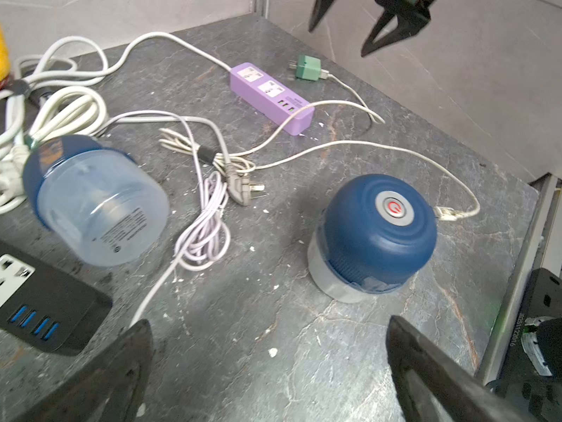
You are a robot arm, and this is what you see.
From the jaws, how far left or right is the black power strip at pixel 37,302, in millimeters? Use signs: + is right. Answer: -186
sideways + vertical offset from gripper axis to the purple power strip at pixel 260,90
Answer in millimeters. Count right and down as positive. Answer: -15, -66
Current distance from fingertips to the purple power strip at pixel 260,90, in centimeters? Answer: 36.3
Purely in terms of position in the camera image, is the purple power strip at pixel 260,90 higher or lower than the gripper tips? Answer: higher
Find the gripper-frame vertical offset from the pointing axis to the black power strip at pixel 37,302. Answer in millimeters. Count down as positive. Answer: 65
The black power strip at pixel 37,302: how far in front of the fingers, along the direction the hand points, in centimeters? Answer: 7.2
